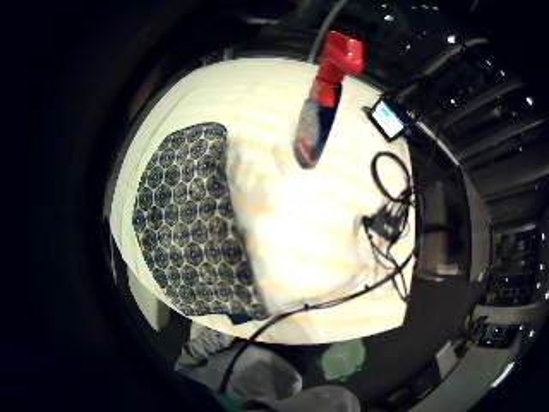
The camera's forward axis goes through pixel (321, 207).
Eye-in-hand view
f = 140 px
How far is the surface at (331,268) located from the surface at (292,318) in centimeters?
14.8 cm
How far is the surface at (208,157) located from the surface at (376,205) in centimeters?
35.5 cm
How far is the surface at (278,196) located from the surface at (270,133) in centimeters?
16.5 cm
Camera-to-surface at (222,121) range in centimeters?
27.2 cm
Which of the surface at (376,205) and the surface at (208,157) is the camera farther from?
the surface at (376,205)
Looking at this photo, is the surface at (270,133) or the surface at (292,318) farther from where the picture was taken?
the surface at (270,133)
